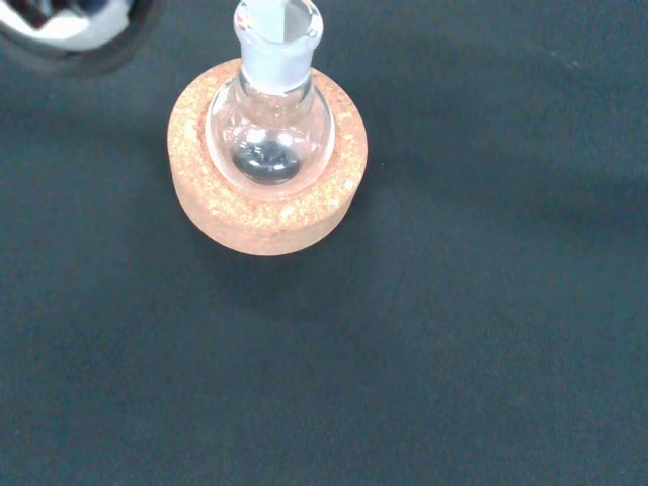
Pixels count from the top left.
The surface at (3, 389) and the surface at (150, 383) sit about 5.1 centimeters from each other.
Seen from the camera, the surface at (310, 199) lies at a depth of 23.6 centimeters.
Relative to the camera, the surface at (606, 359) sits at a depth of 26.3 centimeters.
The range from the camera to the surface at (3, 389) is 22.3 centimeters.
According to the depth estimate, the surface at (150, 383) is 23.2 centimeters from the camera.
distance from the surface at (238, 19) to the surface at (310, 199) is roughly 7.4 centimeters
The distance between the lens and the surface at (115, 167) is 26.0 centimeters.
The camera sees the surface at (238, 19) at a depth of 18.6 centimeters.
